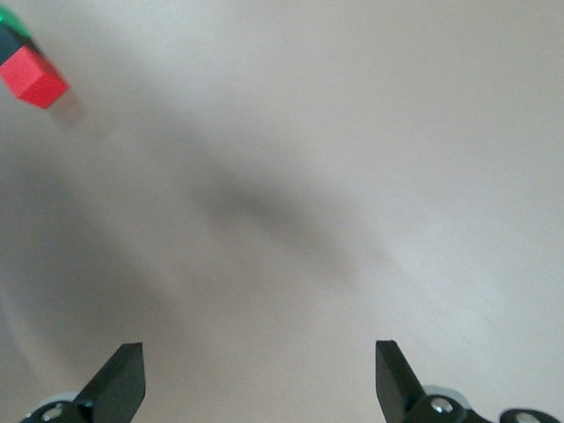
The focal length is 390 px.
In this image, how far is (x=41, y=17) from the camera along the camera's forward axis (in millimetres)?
392

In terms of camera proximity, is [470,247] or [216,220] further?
[216,220]

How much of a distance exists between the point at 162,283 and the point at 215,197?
0.306ft

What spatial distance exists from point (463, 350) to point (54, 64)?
0.46 meters

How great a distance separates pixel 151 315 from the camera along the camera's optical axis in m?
0.36

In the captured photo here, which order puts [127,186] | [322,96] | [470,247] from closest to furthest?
1. [470,247]
2. [322,96]
3. [127,186]

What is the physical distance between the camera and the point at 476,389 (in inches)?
12.42

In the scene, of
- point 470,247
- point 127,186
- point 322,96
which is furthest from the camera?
point 127,186

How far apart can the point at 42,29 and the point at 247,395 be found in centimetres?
40.6

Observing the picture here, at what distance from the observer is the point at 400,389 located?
0.12m

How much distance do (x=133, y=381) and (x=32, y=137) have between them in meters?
0.34

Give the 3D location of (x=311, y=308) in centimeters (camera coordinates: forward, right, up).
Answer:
(33.9, 2.5, -8.3)

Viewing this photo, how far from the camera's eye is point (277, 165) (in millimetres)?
347

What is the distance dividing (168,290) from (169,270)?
0.058 ft

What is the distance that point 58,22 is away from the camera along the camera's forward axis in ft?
1.27

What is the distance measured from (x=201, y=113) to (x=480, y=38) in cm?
24.8

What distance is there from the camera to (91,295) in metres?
0.37

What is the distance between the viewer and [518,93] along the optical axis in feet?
1.03

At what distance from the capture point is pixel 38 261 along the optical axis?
38.4 cm

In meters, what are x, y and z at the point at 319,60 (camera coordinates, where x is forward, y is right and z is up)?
(0.343, 0.033, 0.133)

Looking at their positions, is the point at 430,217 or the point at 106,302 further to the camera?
the point at 106,302

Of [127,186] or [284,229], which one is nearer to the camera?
[284,229]

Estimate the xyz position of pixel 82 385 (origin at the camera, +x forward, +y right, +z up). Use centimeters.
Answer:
(37.3, -18.8, -16.4)
